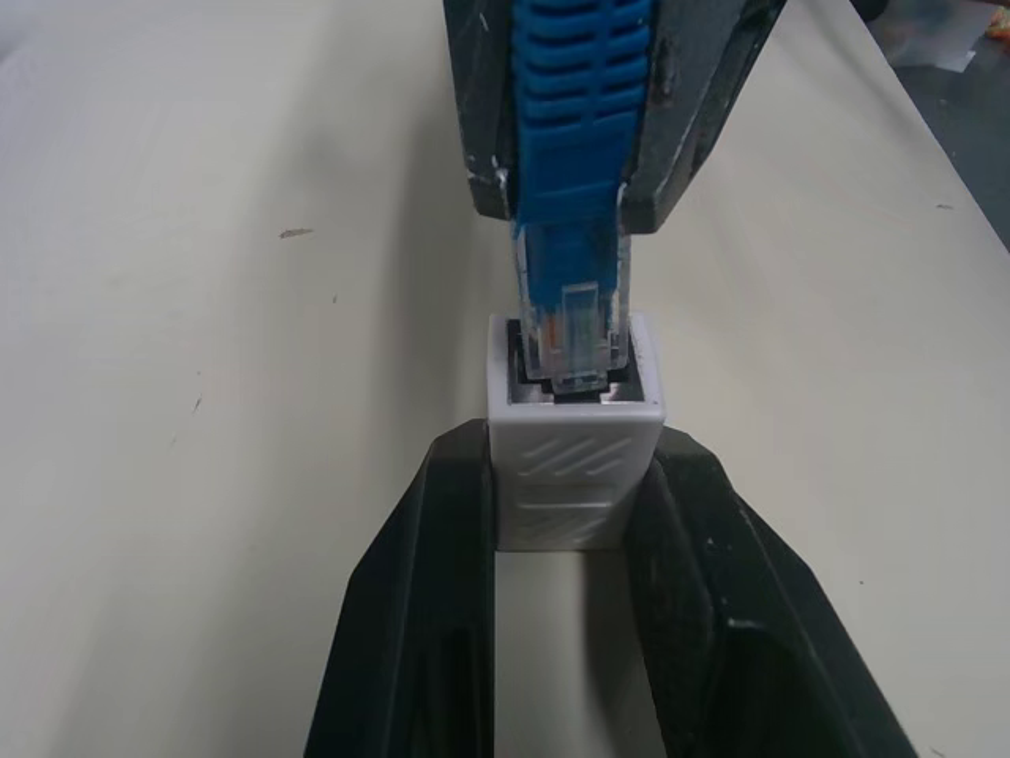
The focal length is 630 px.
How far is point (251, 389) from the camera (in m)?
0.113
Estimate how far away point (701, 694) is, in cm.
6.1
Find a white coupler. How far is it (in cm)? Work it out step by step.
Position in the image: (572, 449)
Edges: (489, 434), (661, 430)
Size in pixels = sqrt((661 - 489)^2 + (434 - 430)^2) = 172 px
True size ≈ 2.1 cm
Distance = focal length * true size / size in pixels = 630 * 2.1 / 172 = 7.7 cm
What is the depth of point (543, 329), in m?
0.072
